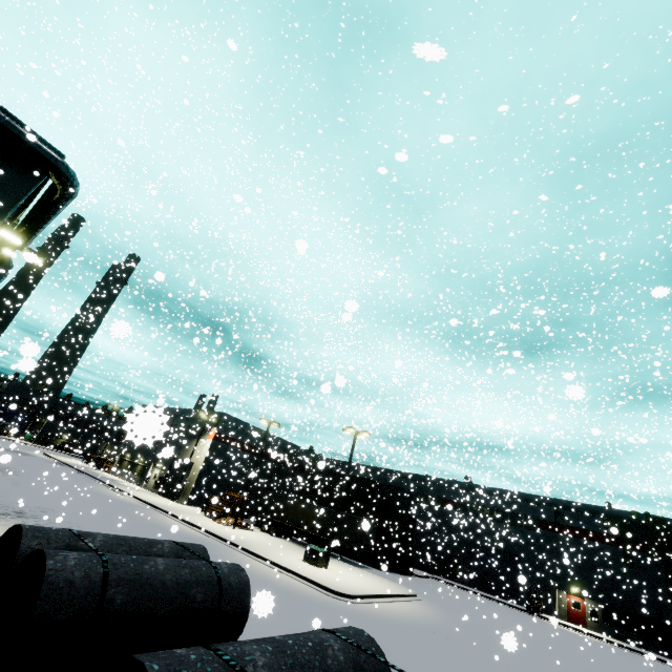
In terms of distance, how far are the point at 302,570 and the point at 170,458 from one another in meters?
30.7

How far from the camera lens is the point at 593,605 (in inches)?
1252

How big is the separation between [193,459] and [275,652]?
147 ft

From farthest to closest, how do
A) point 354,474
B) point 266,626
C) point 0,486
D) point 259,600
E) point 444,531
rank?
point 354,474, point 444,531, point 0,486, point 266,626, point 259,600

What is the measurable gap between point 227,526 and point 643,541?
129 ft

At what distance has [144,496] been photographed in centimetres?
3544

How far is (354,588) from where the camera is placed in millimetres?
20188

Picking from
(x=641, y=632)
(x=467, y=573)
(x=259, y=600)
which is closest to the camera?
(x=259, y=600)

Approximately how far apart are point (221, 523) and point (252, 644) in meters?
33.6

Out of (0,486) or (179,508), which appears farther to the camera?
(179,508)

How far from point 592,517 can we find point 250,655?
45741 millimetres

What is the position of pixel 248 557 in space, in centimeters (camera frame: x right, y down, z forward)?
(-570, 1438, 2186)

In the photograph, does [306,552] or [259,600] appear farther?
[306,552]

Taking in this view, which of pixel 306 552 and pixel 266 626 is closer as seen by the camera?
pixel 266 626

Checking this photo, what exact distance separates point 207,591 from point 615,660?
3342cm

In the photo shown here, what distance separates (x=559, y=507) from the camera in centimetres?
3662

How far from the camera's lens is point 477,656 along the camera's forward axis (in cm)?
1496

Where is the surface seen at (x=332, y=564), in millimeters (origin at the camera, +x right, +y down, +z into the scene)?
(-292, 18139, 26688)

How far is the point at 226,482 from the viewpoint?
4241 centimetres

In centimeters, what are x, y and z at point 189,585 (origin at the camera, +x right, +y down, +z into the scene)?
(-157, 267, 360)

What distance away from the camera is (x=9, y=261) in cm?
2961

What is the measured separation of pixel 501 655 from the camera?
16172 millimetres

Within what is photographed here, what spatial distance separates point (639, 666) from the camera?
23031 mm
